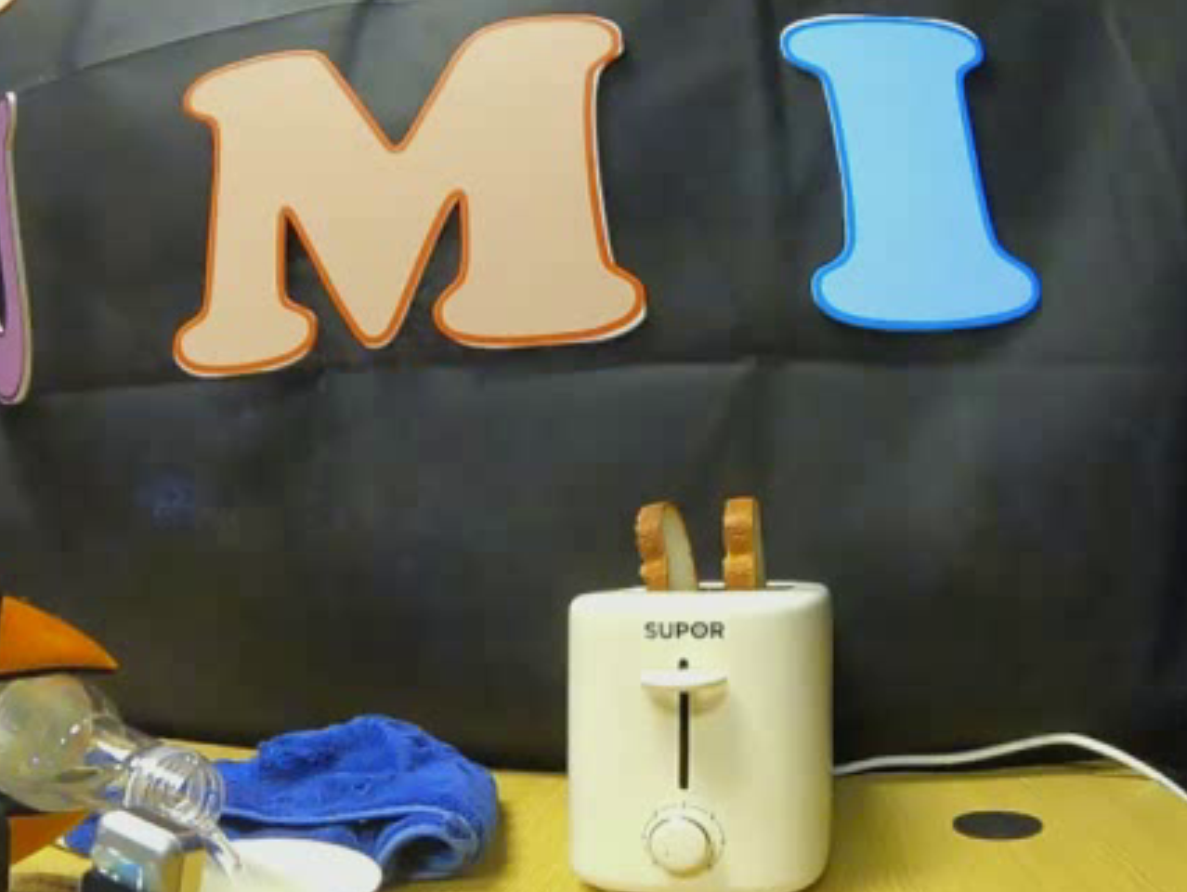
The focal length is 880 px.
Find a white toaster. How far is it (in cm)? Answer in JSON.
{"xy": [700, 664], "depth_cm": 39.2}
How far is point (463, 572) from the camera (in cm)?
65.8
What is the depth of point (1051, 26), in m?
0.53
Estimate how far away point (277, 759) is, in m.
0.50
